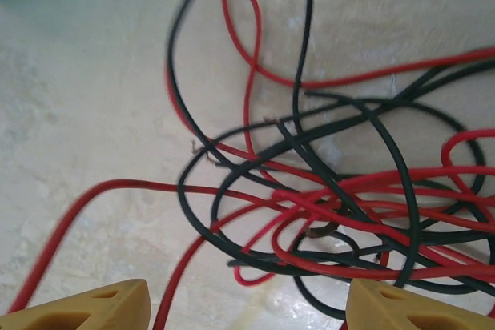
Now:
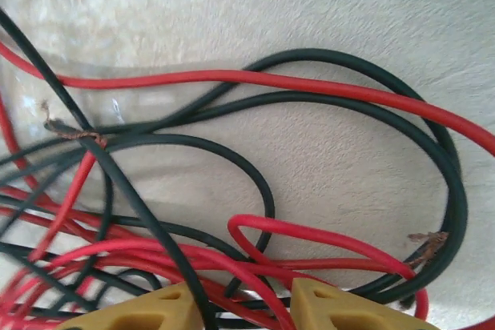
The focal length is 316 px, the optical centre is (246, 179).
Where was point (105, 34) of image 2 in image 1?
[399, 30]
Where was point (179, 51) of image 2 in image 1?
[461, 43]
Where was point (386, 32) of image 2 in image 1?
out of view
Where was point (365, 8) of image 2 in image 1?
out of view
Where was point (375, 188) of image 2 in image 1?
out of view
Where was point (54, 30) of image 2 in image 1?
[357, 26]
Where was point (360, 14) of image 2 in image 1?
out of view
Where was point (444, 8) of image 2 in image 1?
out of view
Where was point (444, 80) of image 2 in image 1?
out of view
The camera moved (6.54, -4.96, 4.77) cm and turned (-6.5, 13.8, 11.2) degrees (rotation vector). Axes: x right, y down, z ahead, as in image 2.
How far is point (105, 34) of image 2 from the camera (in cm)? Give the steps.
Match in image 1: (399, 30)
Lens distortion: small
Without the rotation = (399, 30) rotated by (6.5, -13.8, -11.2) degrees = (286, -23)
Shift in x = 286 - 105 = 181 px
Pixels from centre = 286 - 246 = 40 px
Depth = (focal length × move right - pixels from centre × move ahead) / shift = (316 × 6.54 - 40 × 4.77) / 181 = (2066.64 - 190.8) / 181 = 1875.84 / 181 = 10.4 cm
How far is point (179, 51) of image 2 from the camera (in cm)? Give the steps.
Match in image 1: (461, 43)
Lens distortion: small
Without the rotation = (461, 43) rotated by (6.5, -13.8, -11.2) degrees = (342, -14)
Shift in x = 342 - 179 = 163 px
Pixels from centre = 342 - 246 = 96 px
Depth = (focal length × move right - pixels from centre × move ahead) / shift = (316 × 6.54 - 96 × 4.77) / 163 = (2066.64 - 457.92) / 163 = 1608.72 / 163 = 9.9 cm
